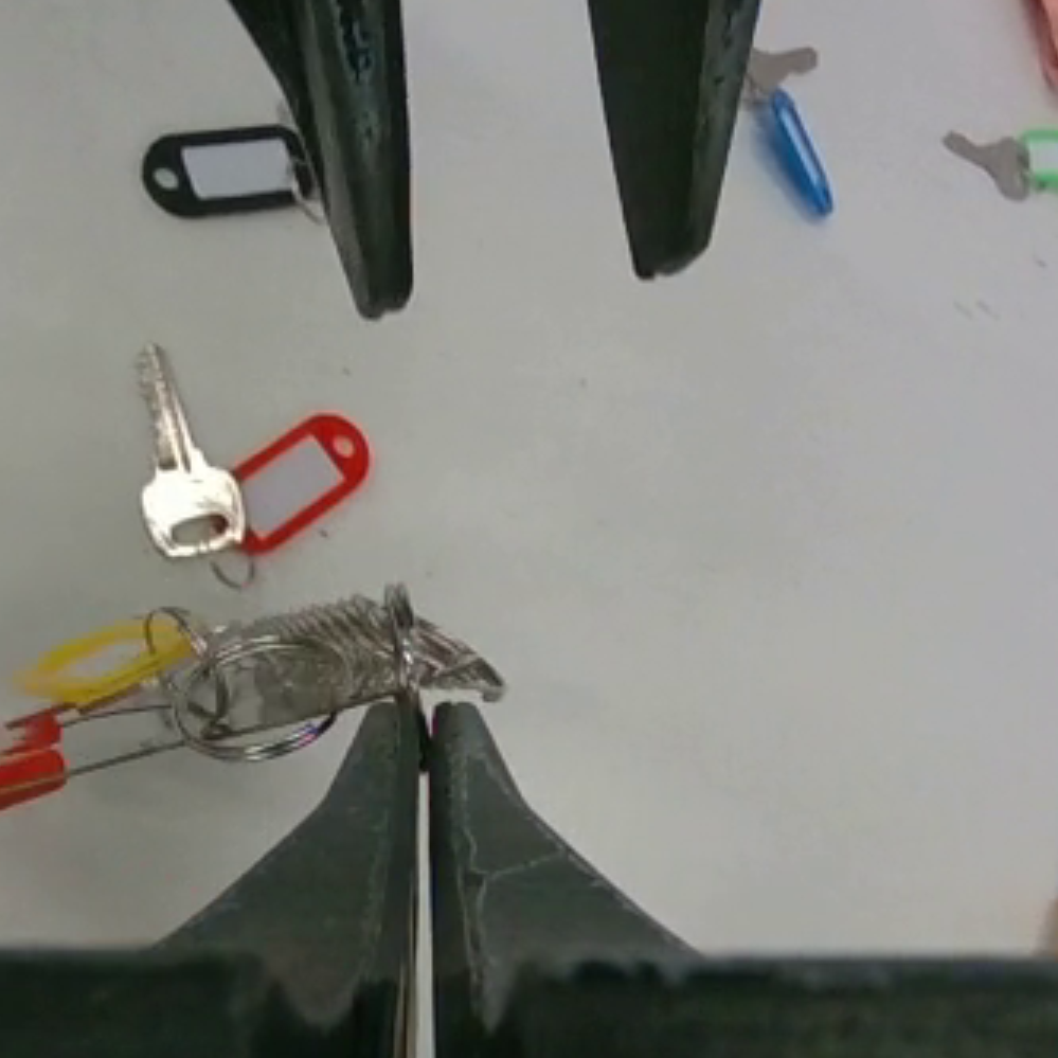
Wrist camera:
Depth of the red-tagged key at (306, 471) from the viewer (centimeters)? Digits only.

31.5

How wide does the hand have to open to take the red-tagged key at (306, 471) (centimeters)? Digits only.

2.2

